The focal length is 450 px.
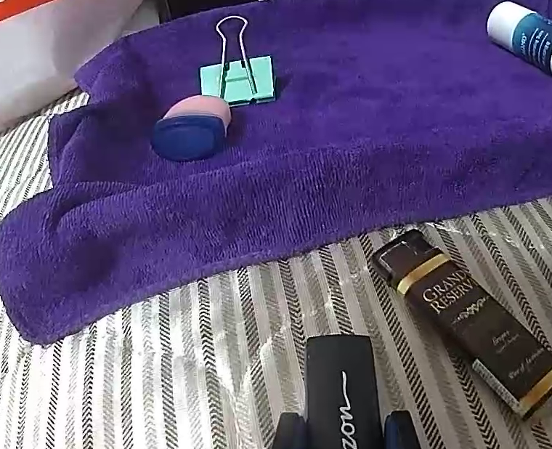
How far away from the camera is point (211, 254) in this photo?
6.38 inches

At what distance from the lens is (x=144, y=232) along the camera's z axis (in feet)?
0.503

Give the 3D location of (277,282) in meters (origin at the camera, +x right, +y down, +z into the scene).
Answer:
(0.001, 0.021, 0.161)

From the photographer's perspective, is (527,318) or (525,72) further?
(525,72)

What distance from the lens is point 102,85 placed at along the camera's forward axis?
23.7 cm

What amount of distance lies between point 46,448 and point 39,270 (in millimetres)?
63

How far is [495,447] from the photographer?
0.104 metres

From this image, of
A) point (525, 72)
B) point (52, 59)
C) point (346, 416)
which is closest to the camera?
point (346, 416)

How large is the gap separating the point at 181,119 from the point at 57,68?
168 mm

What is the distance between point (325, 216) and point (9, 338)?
145mm

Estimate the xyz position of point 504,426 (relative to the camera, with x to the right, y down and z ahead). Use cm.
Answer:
(6.6, 5.8, 10.8)

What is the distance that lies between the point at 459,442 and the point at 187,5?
370 mm

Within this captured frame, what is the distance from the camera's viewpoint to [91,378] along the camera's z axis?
0.146 metres

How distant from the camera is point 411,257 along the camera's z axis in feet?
0.481

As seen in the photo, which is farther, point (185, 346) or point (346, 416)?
point (185, 346)

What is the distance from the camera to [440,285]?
0.136 meters

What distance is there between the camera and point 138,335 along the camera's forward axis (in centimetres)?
15.6

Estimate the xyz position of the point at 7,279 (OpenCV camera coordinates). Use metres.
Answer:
(-0.103, 0.015, 0.148)

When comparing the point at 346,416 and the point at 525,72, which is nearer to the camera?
the point at 346,416

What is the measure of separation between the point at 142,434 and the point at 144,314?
0.154 feet

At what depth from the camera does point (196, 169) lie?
8.32 inches

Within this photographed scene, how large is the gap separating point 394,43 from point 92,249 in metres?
0.239

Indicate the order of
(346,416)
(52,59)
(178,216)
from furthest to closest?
(52,59) → (178,216) → (346,416)
